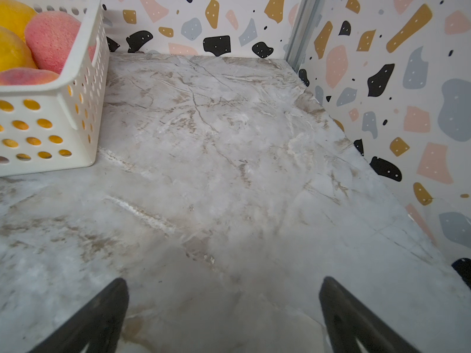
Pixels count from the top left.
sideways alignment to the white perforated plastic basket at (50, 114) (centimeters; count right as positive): -12.4
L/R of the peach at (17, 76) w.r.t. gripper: left
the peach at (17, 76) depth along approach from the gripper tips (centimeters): 10.2
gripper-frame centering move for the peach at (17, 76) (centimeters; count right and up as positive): -15.9, 8.3
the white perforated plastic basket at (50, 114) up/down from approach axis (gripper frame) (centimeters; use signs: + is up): 6.1
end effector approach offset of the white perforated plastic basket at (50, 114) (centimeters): 8.0
